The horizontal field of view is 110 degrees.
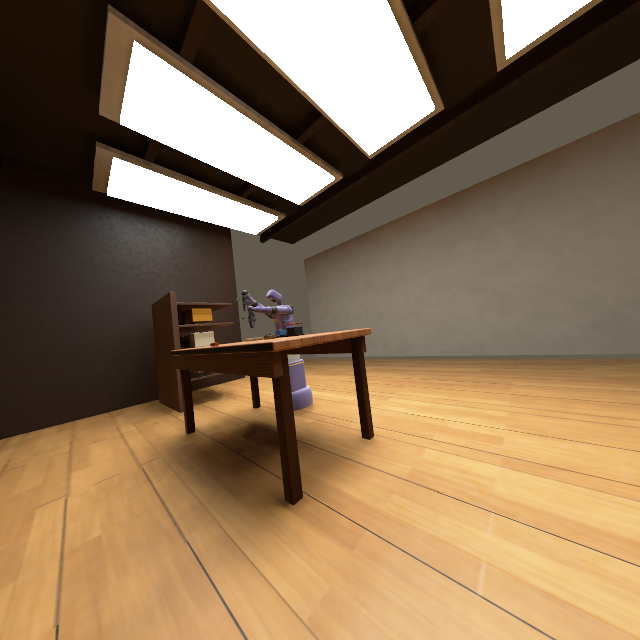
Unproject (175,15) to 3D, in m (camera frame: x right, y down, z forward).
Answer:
(-1.182, -2.491, 1.835)

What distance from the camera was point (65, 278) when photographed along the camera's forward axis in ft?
10.283

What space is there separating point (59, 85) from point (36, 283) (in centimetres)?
228.4

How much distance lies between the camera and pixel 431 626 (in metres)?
0.602

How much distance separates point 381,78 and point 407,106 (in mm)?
496

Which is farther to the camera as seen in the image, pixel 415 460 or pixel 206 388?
pixel 206 388

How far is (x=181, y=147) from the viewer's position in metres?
2.692

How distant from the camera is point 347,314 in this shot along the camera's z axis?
628.4cm

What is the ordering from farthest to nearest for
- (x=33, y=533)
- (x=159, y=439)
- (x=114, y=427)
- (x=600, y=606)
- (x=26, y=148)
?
(x=26, y=148), (x=114, y=427), (x=159, y=439), (x=33, y=533), (x=600, y=606)

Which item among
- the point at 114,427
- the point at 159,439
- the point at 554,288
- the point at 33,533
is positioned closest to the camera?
the point at 33,533

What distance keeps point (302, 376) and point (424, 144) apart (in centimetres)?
396.7

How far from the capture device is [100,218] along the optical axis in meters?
3.476

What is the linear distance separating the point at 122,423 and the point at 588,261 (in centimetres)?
670.3

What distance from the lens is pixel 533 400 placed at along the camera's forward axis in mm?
1959

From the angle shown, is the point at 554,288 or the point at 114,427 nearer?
the point at 114,427

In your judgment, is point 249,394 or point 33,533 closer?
point 33,533

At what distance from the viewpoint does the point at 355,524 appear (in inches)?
37.00

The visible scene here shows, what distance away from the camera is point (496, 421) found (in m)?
1.667

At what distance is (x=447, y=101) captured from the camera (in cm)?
284.7

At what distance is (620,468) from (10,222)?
235.42 inches

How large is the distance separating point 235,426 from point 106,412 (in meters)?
2.570

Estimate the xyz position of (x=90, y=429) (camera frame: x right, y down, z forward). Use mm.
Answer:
(-2658, 1268, 2597)

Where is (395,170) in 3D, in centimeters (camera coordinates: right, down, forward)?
(135.6, -268.6, 402.9)
